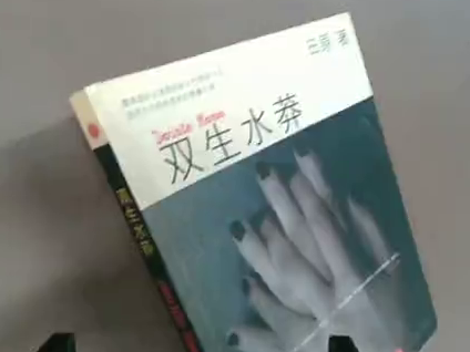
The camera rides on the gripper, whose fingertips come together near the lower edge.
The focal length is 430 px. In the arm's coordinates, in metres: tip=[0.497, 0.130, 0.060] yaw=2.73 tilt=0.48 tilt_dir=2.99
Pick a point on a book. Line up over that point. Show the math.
Book: at (275, 251)
Spot straight below the gripper: (185, 327)
Error right in the picture ≈ 0.049 m
Error up in the picture ≈ 0.027 m
Picture right, in the arm's axes = (cos(yaw), sin(yaw)) = (cos(2.73), sin(2.73)) = (-0.916, 0.400)
Picture up, in the arm's axes = (-sin(yaw), cos(yaw)) = (-0.400, -0.916)
Move = error right × picture right + error up × picture up = 0.049 × (-0.916, 0.400) + 0.027 × (-0.400, -0.916) = (-0.056, -0.005) m
Goal = tip + move = (0.497, 0.130) + (-0.056, -0.005) = (0.441, 0.125) m
Distance to move = √((-0.056)² + (-0.005)²) = 0.056 m
Lined up to begin with (within 0.02 m)? 0.056 ≥ 0.02, so no
